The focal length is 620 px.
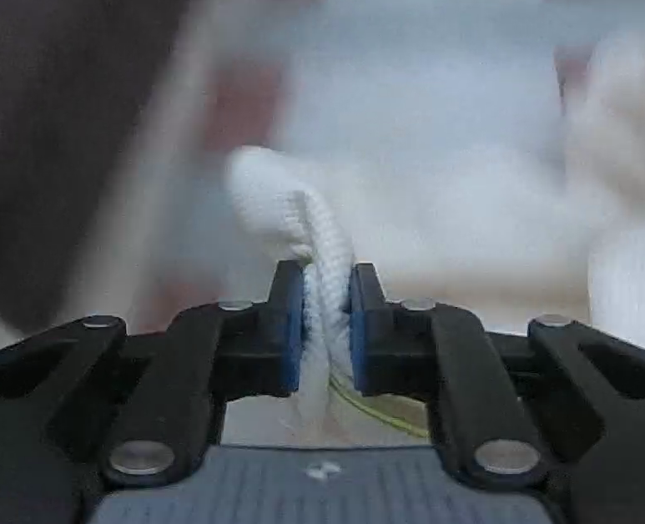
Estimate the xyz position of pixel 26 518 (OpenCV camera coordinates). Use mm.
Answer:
(-29, 27, 55)

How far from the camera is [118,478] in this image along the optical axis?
0.210 feet

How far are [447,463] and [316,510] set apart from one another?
1.7 centimetres

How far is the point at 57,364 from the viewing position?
9.0 centimetres

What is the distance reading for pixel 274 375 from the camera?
0.337 feet

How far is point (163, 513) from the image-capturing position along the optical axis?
0.06m

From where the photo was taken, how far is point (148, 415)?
0.07 meters

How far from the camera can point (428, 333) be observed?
0.11 m

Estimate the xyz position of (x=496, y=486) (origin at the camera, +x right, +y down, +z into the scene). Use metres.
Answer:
(0.019, 0.025, 0.064)

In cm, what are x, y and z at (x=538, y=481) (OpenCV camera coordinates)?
(2.4, 2.5, 6.4)

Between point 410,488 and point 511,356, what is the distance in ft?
0.13

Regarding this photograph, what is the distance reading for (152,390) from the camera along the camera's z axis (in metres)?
0.08

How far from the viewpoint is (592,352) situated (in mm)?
92

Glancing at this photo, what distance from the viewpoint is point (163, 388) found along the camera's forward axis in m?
0.08
